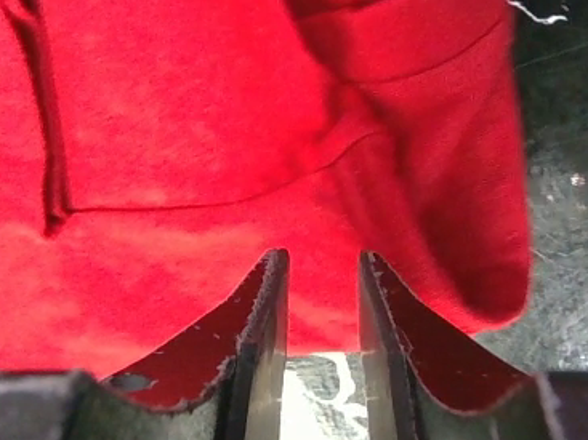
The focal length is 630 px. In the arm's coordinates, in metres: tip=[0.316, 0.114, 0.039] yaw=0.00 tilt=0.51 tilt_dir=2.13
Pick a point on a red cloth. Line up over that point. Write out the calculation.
Red cloth: at (138, 42)
Spot straight below the gripper: (343, 228)
Gap right in the picture ≈ -0.054 m
Gap up in the picture ≈ 0.047 m
Picture right, in the arm's axes = (cos(yaw), sin(yaw)) = (cos(0.00), sin(0.00)) = (1.000, 0.000)
Picture up, in the arm's axes = (-sin(yaw), cos(yaw)) = (0.000, 1.000)
Move = gap right × picture right + gap up × picture up = -0.054 × (1.000, 0.000) + 0.047 × (0.000, 1.000) = (-0.054, 0.047) m
Goal = tip + move = (0.316, 0.114) + (-0.054, 0.047) = (0.262, 0.161) m
Distance to move = √((-0.054)² + 0.047²) = 0.072 m
Lined up already (within 0.02 m)? 0.072 ≥ 0.02, so no
